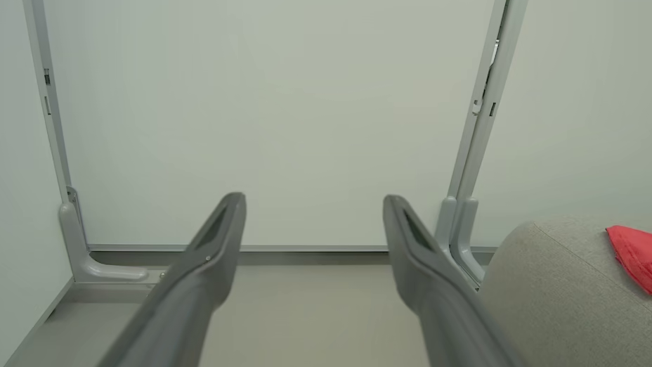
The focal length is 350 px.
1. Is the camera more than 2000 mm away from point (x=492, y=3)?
no
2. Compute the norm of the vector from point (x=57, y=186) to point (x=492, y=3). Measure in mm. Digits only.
1015
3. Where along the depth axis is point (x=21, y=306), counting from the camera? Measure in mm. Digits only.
548
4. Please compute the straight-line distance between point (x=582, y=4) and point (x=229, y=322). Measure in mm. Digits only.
1109
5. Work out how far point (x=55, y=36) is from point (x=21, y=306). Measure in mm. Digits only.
521
